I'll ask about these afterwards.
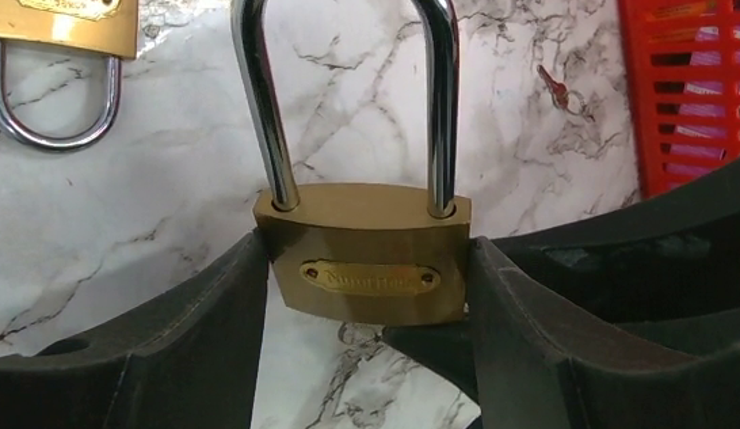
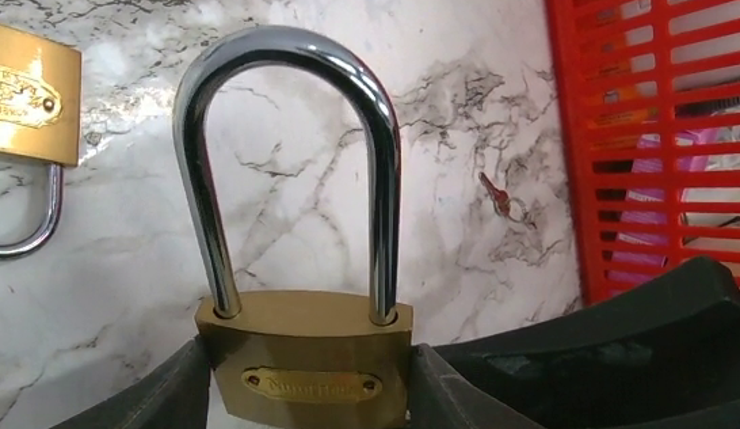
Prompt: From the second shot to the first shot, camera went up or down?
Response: Down

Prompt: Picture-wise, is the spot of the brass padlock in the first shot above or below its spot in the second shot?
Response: Above

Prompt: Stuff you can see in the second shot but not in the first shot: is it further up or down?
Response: Up

